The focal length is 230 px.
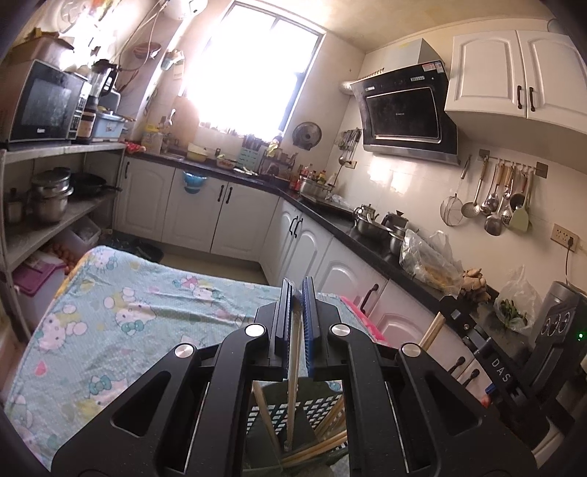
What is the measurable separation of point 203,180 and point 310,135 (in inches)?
48.20

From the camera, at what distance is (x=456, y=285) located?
585 millimetres

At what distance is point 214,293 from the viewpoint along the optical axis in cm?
51.0

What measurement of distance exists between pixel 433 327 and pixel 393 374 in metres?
0.152

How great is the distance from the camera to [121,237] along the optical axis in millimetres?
1370

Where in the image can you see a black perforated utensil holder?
(259, 445)

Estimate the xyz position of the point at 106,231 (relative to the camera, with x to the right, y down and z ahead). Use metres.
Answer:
(-1.219, -0.019, 1.113)

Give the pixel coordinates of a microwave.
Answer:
[44, 103]

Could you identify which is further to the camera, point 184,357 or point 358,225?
point 358,225

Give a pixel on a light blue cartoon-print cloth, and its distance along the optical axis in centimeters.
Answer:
[128,312], 32.8 centimeters

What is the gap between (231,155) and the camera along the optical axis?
197.4 centimetres

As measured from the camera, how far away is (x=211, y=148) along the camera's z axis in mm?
1893

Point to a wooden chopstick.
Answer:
[294, 367]

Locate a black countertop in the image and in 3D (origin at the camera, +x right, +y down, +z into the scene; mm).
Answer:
[366, 242], at (285, 33, 852)

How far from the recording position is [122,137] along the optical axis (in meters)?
1.212

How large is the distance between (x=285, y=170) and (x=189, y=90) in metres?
1.269

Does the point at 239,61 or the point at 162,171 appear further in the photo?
the point at 239,61

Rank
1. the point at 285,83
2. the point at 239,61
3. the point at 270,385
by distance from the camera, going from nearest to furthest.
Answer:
the point at 270,385
the point at 239,61
the point at 285,83

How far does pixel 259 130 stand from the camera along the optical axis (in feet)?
6.716

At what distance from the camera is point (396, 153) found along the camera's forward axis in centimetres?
139.9

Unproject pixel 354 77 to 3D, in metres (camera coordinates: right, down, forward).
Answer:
(0.709, -1.796, 2.075)

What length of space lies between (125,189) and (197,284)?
4.343 feet
